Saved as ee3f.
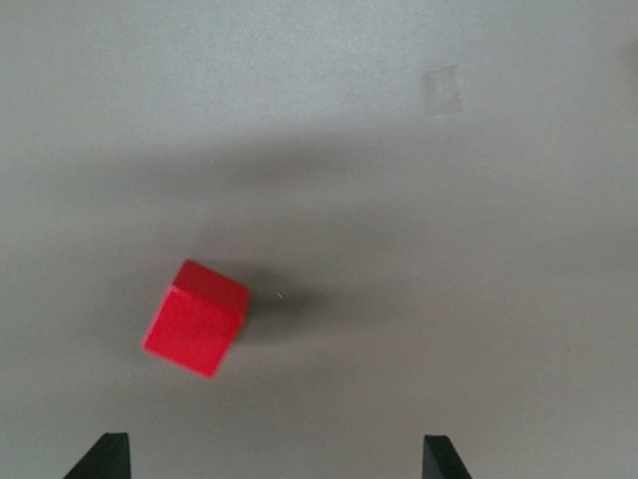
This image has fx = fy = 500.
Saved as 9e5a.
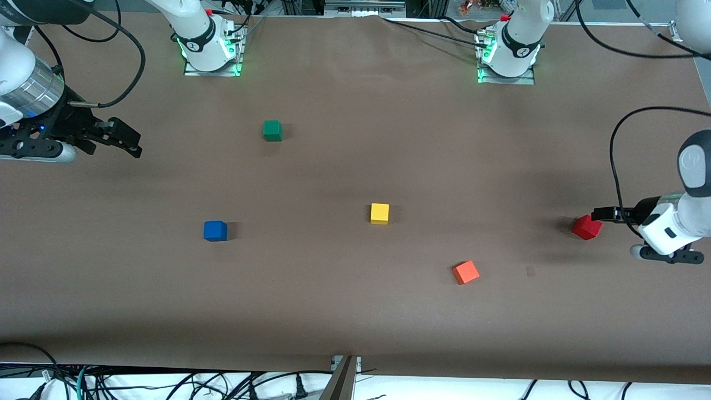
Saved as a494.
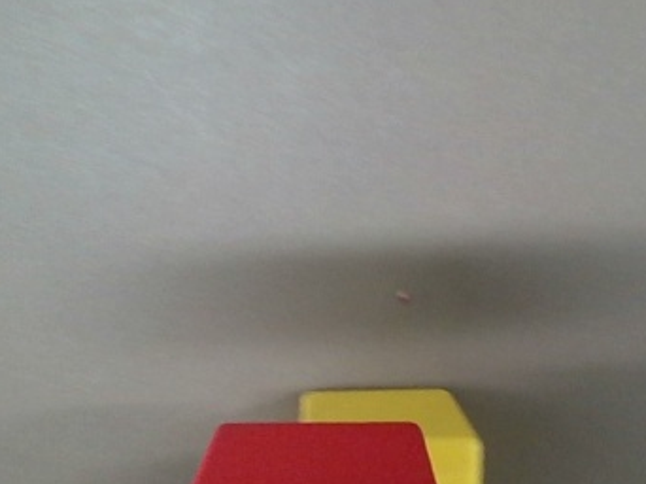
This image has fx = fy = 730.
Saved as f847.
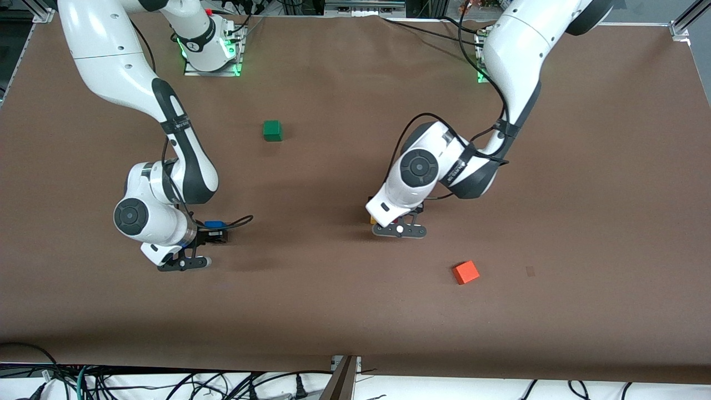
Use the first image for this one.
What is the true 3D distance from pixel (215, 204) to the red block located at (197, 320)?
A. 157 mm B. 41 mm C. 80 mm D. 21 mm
C
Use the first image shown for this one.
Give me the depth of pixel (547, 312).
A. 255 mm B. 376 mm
B
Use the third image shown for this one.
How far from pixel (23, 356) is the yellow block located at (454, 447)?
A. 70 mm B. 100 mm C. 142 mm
C
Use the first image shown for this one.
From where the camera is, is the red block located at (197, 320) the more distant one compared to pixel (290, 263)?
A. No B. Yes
A
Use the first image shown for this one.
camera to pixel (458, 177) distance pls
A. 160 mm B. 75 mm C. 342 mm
C
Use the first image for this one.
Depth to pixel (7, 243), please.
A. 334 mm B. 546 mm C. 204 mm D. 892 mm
A
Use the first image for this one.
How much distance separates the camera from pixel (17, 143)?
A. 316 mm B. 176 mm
A
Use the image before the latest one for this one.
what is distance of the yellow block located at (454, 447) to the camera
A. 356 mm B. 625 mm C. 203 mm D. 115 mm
C
